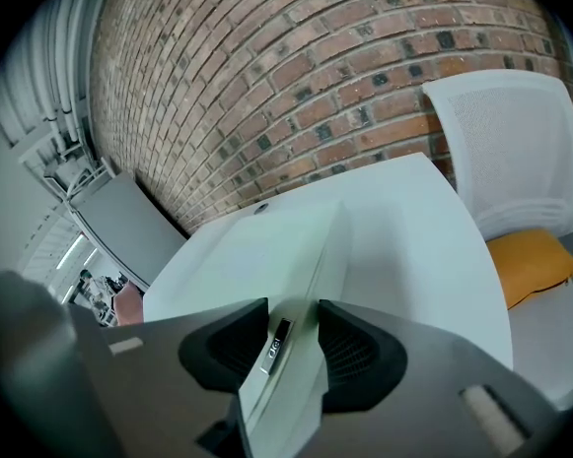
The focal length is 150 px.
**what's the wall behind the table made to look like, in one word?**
brick

**Report the depth value at the small metal badge at <274, 347>.**
0.091 meters.

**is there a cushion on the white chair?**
yes, there is

**Guess how far the spot at <425, 235> is from the lens.**
0.134 meters.

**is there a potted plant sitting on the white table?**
no, i don't see a potted plant on the table.

**Tell me how far it is between the spot at <425, 235> and the spot at <357, 242>.**
0.088 meters.

**Say whether the spot at <422, 320> sits closer to the lens than the spot at <357, 242> does. Write 1 for yes and 0 for no.**
1

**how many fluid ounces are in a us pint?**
there are 16 us fluid ounces in a us pint.

